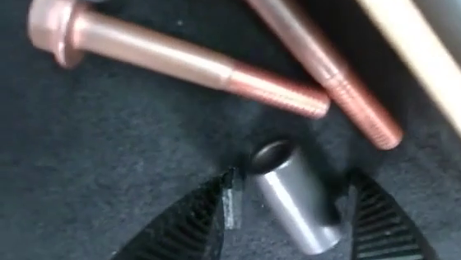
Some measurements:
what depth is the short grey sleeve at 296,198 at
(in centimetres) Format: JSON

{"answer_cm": 12.2}

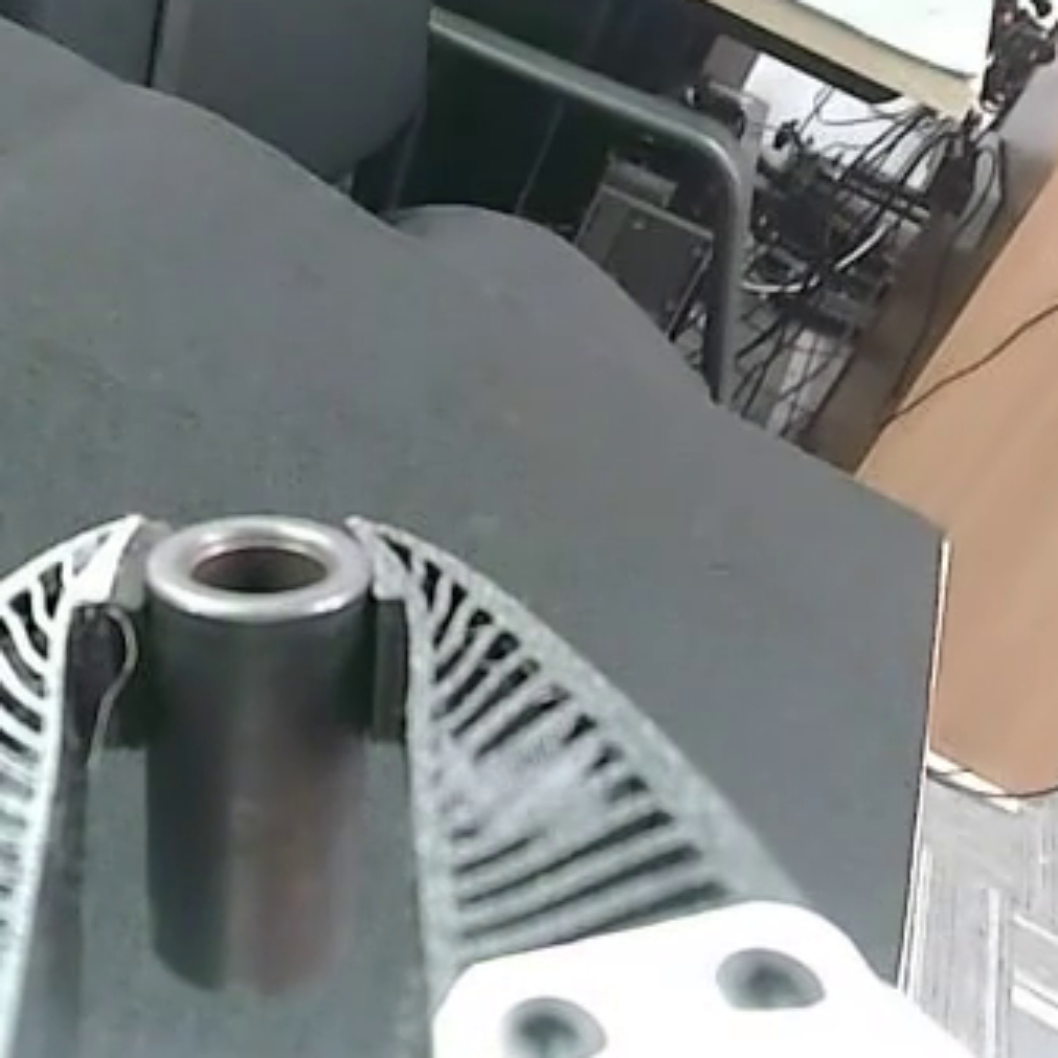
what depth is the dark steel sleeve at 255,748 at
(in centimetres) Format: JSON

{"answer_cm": 12.1}

